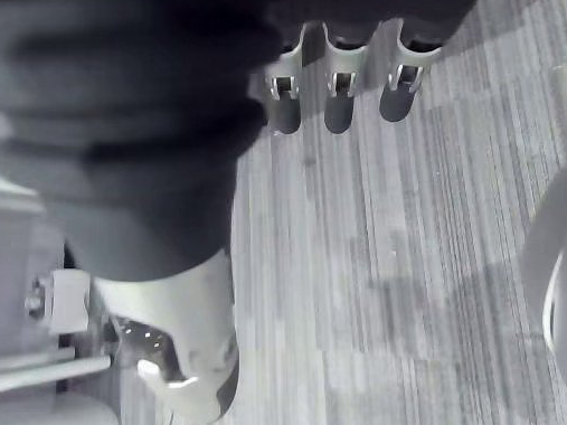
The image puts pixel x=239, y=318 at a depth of 94.1cm.
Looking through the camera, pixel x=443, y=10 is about 8.6cm away.
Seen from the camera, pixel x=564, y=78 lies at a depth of 53.4cm.
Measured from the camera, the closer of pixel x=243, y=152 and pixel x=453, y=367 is pixel x=243, y=152.
